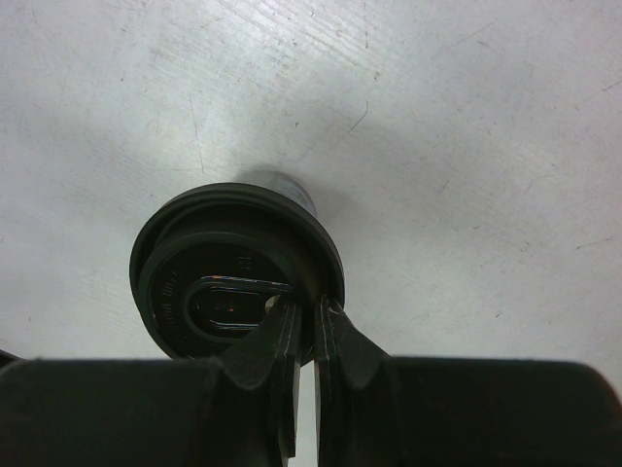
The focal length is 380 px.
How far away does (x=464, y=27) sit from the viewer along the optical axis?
0.677 feet

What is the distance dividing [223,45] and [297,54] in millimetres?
43

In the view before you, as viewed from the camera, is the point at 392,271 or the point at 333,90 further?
the point at 392,271

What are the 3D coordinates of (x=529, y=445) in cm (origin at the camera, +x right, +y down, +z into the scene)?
(1.6, 1.6, 2.8)

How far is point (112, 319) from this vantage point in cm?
29.1

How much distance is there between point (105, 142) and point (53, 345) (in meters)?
0.178

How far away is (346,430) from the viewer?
0.053 meters

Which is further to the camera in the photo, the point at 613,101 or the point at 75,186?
the point at 75,186

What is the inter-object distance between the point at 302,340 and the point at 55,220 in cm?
21.3

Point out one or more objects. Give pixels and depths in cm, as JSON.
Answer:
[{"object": "black lid", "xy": [224, 273], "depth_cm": 14.0}]

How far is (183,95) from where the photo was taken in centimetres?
22.6

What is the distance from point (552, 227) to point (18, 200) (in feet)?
1.168

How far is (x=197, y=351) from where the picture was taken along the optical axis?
0.159 m

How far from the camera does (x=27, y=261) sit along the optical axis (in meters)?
0.273

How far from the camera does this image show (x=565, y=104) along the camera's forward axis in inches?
8.64

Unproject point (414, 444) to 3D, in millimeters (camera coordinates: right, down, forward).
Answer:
(8, 16, 28)

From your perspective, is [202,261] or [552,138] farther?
[552,138]

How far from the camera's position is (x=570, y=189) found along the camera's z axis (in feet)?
0.782
